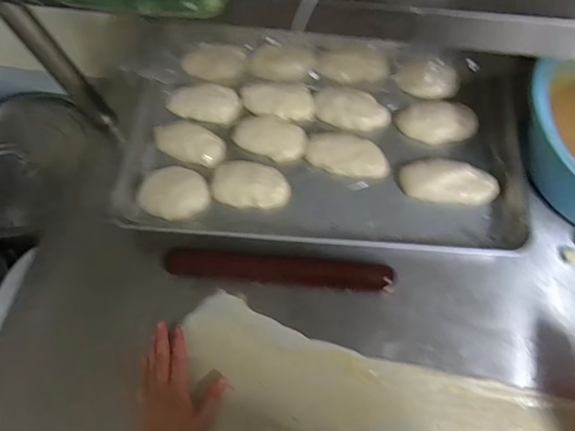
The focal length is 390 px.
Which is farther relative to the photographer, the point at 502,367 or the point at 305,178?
the point at 305,178

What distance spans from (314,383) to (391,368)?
0.104 m

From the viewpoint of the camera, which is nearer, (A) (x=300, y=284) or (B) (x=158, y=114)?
(A) (x=300, y=284)

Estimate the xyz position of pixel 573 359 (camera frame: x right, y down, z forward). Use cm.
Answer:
(38.4, 19.4, 52.7)

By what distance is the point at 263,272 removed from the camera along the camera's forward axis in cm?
58.1

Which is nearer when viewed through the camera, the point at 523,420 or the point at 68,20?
the point at 523,420

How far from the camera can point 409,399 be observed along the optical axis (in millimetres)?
506

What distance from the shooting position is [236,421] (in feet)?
1.642

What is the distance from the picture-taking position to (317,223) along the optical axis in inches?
23.98

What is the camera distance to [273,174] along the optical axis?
0.616m

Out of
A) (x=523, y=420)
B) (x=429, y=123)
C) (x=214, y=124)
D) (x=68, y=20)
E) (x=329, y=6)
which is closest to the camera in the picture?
(x=329, y=6)

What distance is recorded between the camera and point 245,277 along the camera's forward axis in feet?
1.913

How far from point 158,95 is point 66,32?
556mm

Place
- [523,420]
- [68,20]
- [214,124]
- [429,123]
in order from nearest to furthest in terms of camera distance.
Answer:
1. [523,420]
2. [429,123]
3. [214,124]
4. [68,20]

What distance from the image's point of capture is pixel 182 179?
2.067 feet

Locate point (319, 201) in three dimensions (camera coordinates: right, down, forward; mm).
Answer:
(51, -23, 621)

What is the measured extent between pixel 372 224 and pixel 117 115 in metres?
0.503

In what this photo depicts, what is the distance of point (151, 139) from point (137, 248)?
0.200 m

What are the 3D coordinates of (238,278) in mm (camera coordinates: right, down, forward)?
(-73, 94, 584)

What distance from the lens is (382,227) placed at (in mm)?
594

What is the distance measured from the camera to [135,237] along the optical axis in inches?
22.70

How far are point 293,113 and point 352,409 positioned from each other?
1.530ft

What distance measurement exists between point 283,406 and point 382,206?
0.316m
